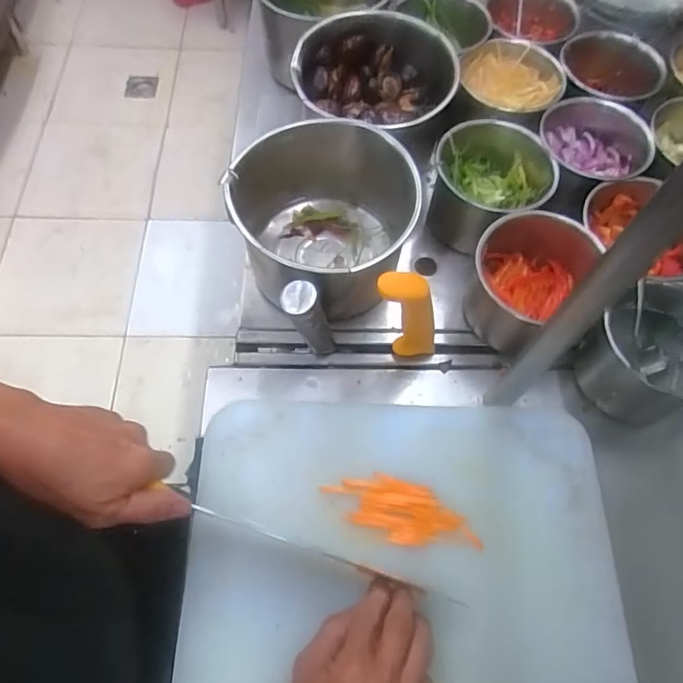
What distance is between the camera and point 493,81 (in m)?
0.625

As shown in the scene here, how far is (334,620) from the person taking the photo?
1.290ft

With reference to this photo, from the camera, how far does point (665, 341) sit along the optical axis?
1.657ft

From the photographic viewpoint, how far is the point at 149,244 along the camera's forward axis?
59.30 inches

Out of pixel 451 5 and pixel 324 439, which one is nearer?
pixel 324 439

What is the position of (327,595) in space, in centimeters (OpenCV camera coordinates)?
(-1.1, 20.1, 42.0)

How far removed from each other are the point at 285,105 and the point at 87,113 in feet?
4.151

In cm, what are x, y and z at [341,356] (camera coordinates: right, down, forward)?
(0.0, 1.5, 53.4)

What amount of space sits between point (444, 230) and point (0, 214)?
143.9 centimetres

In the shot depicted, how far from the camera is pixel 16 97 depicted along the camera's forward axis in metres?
1.696

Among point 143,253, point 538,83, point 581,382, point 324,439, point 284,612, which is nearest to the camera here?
point 284,612

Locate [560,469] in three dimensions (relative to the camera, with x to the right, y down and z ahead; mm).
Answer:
(192, 112, 465)

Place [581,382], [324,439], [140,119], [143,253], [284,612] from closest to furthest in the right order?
[284,612], [324,439], [581,382], [143,253], [140,119]

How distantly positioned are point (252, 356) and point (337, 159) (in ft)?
0.805

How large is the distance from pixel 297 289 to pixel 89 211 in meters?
1.334

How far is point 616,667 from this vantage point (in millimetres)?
399

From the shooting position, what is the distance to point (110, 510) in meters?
0.347

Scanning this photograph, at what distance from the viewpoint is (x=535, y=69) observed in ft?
2.074

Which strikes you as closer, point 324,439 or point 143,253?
point 324,439

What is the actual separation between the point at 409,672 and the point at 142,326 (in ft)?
4.055

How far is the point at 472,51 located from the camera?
62.1cm

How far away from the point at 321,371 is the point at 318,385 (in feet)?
0.053

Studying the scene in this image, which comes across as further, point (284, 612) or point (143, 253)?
point (143, 253)
